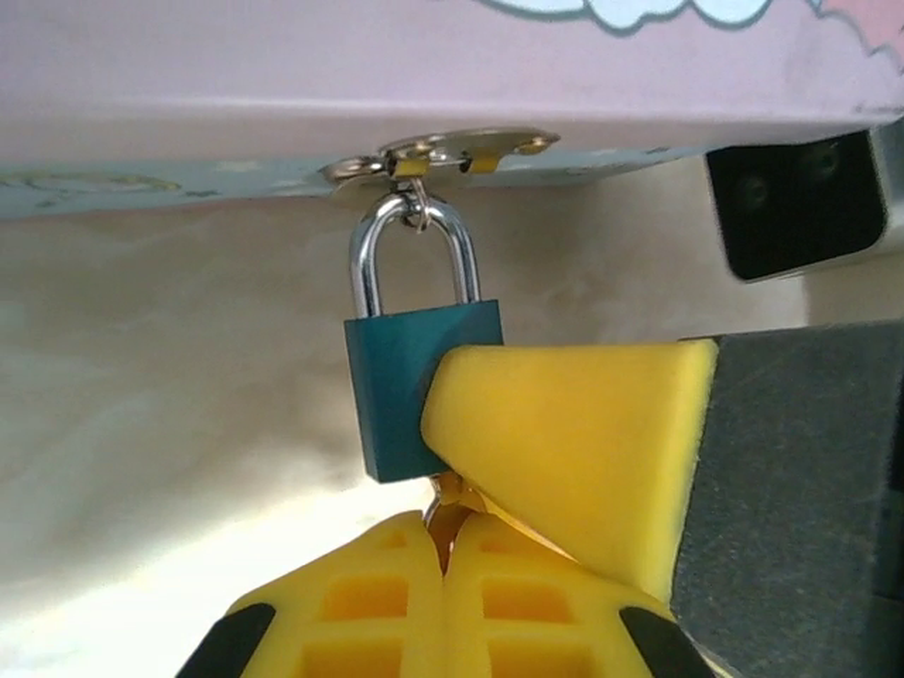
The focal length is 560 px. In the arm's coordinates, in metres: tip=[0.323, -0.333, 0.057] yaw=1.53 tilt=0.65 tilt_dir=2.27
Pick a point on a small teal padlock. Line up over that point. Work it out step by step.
Small teal padlock: at (401, 396)
Going straight down, the gripper lands at: (362, 484)
Gap right in the picture: about -0.011 m, after correcting for the viewing angle (in raw pixels, the point is right of the landing spot)
Gap up in the picture: about 0.027 m
Picture right, in the arm's axes = (cos(yaw), sin(yaw)) = (cos(1.53), sin(1.53)) = (0.041, 0.999)
Picture up, in the arm's axes = (-sin(yaw), cos(yaw)) = (-0.999, 0.041)
Move = gap right * picture right + gap up * picture up = -0.011 * (0.041, 0.999) + 0.027 * (-0.999, 0.041) = (-0.027, -0.010) m
Goal = tip + move = (0.323, -0.333) + (-0.027, -0.010) = (0.296, -0.343) m
Length of the move = sqrt((-0.027)^2 + (-0.010)^2) = 0.029 m
Lined up already (within 0.02 m)? 0.029 >= 0.02, so no
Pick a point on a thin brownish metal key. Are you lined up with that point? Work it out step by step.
Thin brownish metal key: at (449, 497)
Going straight down, the gripper lands at: (362, 484)
Gap right in the picture: about -0.003 m
Gap up in the picture: about 0.010 m, after correcting for the viewing angle (in raw pixels, the point is below the landing spot)
Picture right, in the arm's axes = (cos(yaw), sin(yaw)) = (cos(1.53), sin(1.53)) = (0.041, 0.999)
Picture up, in the arm's axes = (-sin(yaw), cos(yaw)) = (-0.999, 0.041)
Move = gap right * picture right + gap up * picture up = -0.003 * (0.041, 0.999) + 0.010 * (-0.999, 0.041) = (-0.010, -0.003) m
Goal = tip + move = (0.323, -0.333) + (-0.010, -0.003) = (0.313, -0.336) m
Length of the move = sqrt((-0.010)^2 + (-0.003)^2) = 0.010 m
Lined up (within 0.02 m)? 0.010 < 0.02, so yes
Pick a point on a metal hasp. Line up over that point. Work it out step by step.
Metal hasp: at (438, 149)
Going straight down, the gripper lands at: (362, 484)
Gap right in the picture: about -0.012 m, after correcting for the viewing angle (in raw pixels, the point is right of the landing spot)
Gap up in the picture: about 0.059 m
Picture right, in the arm's axes = (cos(yaw), sin(yaw)) = (cos(1.53), sin(1.53)) = (0.041, 0.999)
Picture up, in the arm's axes = (-sin(yaw), cos(yaw)) = (-0.999, 0.041)
Move = gap right * picture right + gap up * picture up = -0.012 * (0.041, 0.999) + 0.059 * (-0.999, 0.041) = (-0.059, -0.010) m
Goal = tip + move = (0.323, -0.333) + (-0.059, -0.010) = (0.264, -0.343) m
Length of the move = sqrt((-0.059)^2 + (-0.010)^2) = 0.060 m
Lined up already (within 0.02 m)? 0.060 >= 0.02, so no
